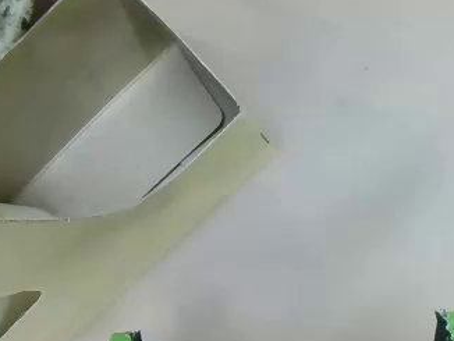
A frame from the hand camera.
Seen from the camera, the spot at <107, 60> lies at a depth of 25.4 centimeters.
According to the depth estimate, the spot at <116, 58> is 25.6 centimeters from the camera.
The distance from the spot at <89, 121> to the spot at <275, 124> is 10.4 centimeters.
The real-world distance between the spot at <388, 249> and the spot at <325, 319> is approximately 4.6 centimeters.
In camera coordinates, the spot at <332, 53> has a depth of 24.9 centimeters.
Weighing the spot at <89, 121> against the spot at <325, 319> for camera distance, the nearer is the spot at <325, 319>.
